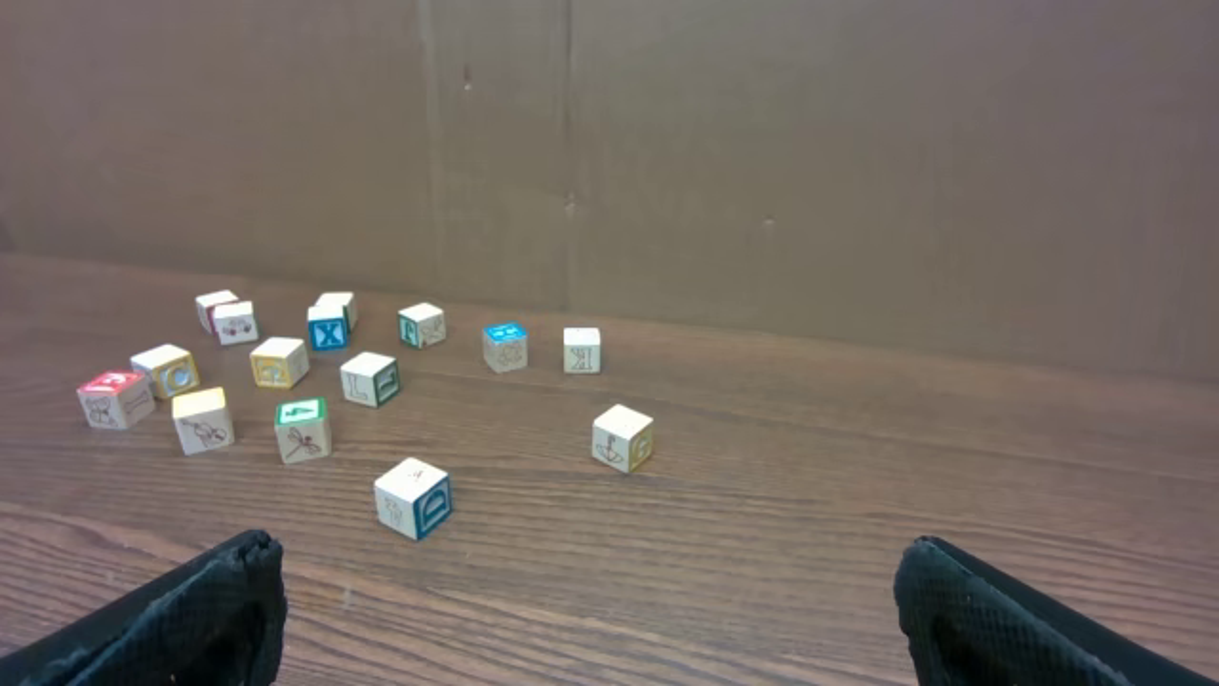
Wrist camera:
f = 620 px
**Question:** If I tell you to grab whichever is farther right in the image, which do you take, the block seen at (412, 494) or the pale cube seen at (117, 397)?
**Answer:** the block

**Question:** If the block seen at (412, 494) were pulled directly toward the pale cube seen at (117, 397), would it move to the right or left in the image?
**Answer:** left

